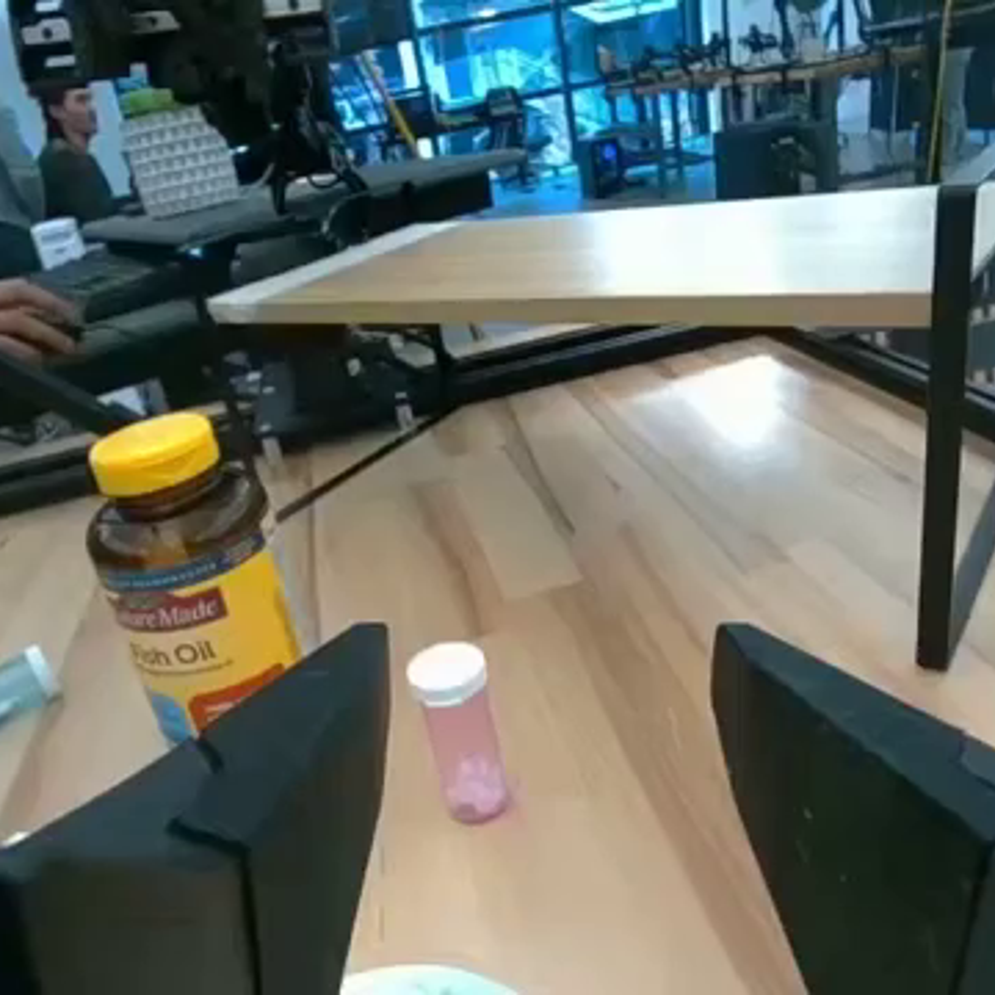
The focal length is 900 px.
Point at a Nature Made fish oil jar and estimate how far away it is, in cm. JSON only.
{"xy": [181, 543], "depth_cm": 31.3}
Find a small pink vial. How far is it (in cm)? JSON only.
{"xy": [443, 673], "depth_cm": 29.5}
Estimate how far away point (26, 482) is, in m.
0.70
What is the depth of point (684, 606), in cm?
41.3
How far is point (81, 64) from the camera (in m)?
0.49
